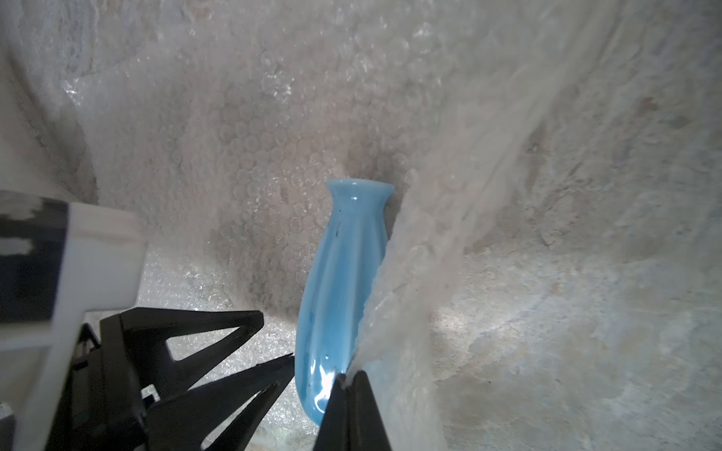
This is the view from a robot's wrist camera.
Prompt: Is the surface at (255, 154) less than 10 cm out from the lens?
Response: No

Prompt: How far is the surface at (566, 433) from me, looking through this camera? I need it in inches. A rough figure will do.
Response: Around 6 in.

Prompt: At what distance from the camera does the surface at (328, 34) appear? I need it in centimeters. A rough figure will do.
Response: The camera is 16 cm from the surface at (328, 34).

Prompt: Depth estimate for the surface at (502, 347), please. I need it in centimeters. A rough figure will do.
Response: Roughly 15 cm.

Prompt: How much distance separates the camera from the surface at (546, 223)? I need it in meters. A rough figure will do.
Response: Maybe 0.13 m.

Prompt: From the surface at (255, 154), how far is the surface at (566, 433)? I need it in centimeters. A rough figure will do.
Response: ~26 cm

